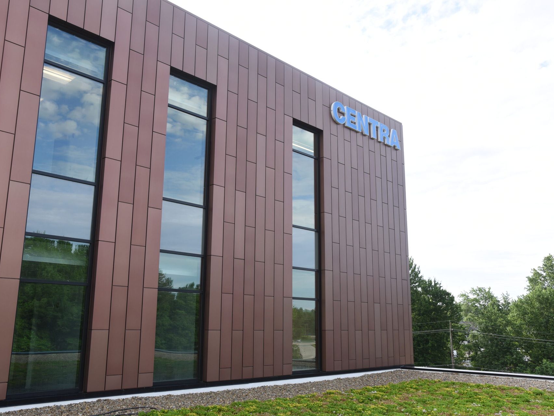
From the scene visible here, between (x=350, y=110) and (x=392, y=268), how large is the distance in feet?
18.0

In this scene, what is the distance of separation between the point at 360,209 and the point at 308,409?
745cm

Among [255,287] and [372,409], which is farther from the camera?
[255,287]

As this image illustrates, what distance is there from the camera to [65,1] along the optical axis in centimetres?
785

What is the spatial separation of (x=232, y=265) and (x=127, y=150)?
343cm

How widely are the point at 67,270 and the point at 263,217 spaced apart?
4.72 m

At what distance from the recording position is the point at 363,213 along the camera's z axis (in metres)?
13.5

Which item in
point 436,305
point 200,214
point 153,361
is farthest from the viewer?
point 436,305

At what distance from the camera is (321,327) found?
11.6 m

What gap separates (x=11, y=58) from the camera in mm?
7068

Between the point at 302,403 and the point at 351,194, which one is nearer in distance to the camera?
the point at 302,403

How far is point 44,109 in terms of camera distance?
7.50 metres

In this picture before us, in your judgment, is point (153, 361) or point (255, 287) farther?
point (255, 287)

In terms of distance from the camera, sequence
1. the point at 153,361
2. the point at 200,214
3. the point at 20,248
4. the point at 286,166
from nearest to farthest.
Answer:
the point at 20,248 < the point at 153,361 < the point at 200,214 < the point at 286,166

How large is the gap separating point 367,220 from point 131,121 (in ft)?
26.8

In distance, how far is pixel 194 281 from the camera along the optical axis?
911 cm

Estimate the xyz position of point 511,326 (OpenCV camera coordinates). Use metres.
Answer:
(19.07, 9.57, 33.97)

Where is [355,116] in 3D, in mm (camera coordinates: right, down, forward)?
(2654, -3088, 14005)

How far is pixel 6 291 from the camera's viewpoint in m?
6.48

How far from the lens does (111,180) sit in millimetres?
7918

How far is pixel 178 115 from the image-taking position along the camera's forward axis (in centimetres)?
957

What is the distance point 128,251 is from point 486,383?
923 centimetres

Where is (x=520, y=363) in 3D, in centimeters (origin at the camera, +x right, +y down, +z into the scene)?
(1897, 1206, 3259)
